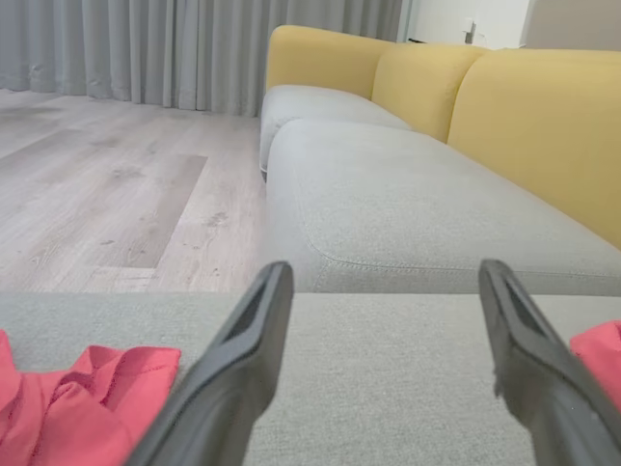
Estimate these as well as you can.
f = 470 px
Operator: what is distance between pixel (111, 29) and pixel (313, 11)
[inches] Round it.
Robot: roughly 53 in
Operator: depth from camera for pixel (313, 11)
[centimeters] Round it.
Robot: It's about 337 cm away.
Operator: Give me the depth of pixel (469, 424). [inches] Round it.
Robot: Roughly 11 in.
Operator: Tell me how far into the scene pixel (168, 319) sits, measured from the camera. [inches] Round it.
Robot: Depth: 14 in.
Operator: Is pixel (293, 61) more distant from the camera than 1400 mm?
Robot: yes
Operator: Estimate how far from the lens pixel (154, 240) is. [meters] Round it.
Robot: Pixel (154, 240) sits about 1.39 m away.
